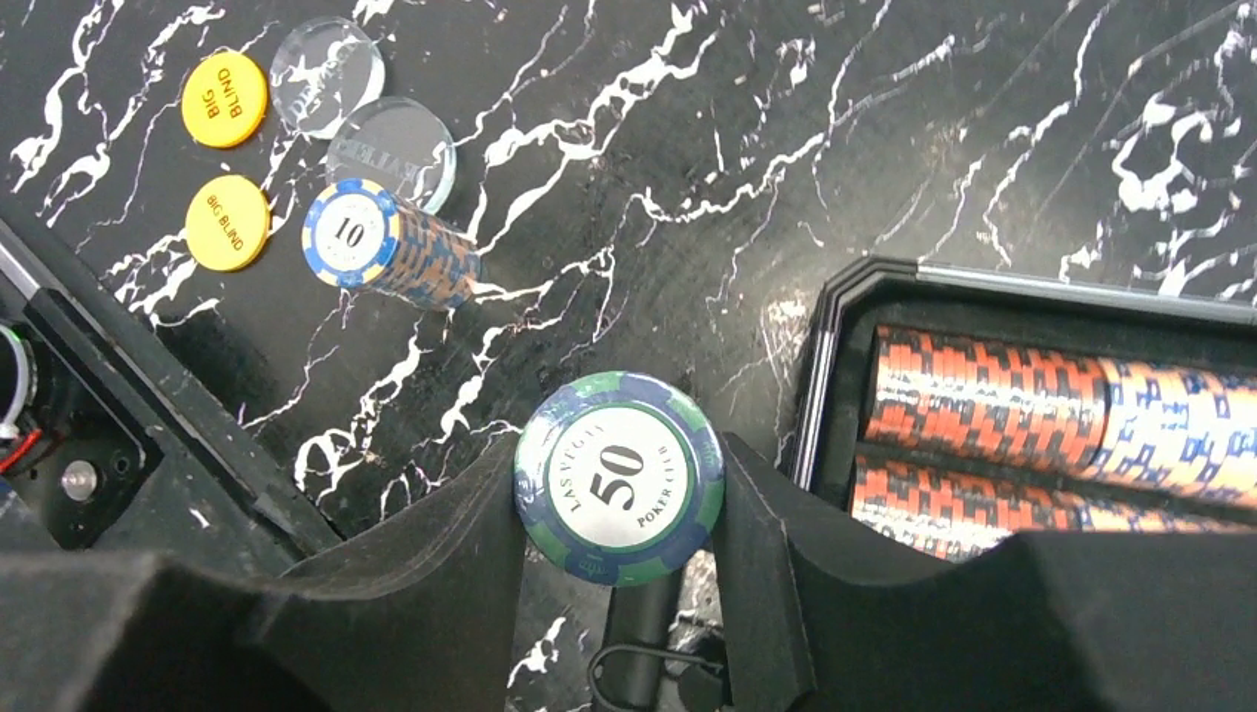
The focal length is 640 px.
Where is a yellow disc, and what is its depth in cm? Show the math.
Pixel: (224, 89)
Opposite edges: (191, 133), (257, 67)
Size in the image = √((257 − 191)² + (133 − 67)²) = 93 px
True size ≈ 4.8 cm
Distance from the camera = focal length × true size ÷ size in the image = 640 × 4.8 ÷ 93 = 33.0 cm
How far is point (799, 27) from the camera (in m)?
0.265
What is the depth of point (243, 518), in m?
0.311
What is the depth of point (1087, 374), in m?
0.195
